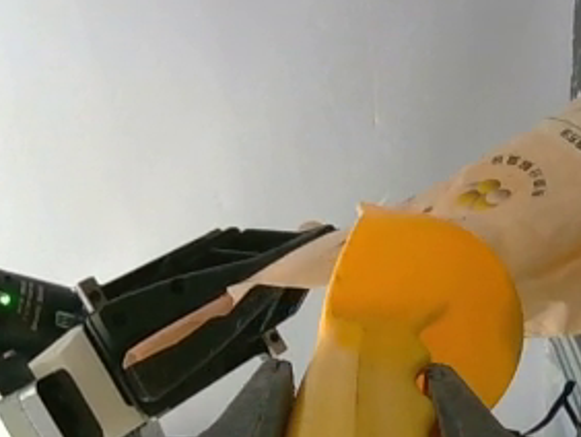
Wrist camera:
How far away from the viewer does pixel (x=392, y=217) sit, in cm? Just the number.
18.7

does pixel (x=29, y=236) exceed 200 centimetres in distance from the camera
no

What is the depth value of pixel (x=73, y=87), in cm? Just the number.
95.9

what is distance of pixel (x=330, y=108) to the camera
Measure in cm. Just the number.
93.0

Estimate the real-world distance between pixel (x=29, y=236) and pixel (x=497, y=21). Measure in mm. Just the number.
621

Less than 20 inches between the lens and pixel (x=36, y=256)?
no

